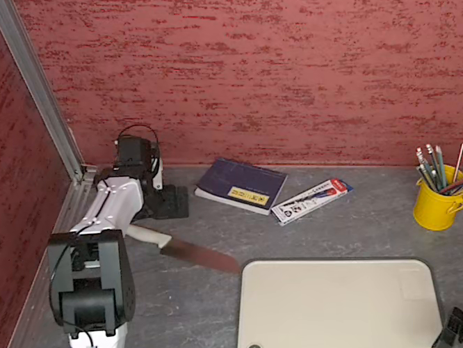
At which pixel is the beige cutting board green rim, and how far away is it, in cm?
(302, 325), 95.9 cm
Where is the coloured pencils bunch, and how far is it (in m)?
(431, 165), 1.072 m
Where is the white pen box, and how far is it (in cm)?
(324, 193), 116.9 cm
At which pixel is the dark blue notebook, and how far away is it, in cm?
(253, 188), 117.9 cm
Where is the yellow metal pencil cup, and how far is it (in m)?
(435, 211), 1.071 m
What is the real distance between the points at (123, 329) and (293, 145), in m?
0.667
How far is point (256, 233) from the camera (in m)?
1.110
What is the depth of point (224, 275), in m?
1.042
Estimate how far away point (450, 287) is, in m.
1.027
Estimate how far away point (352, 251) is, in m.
1.083
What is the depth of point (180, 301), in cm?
100.4
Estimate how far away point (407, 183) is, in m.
1.205
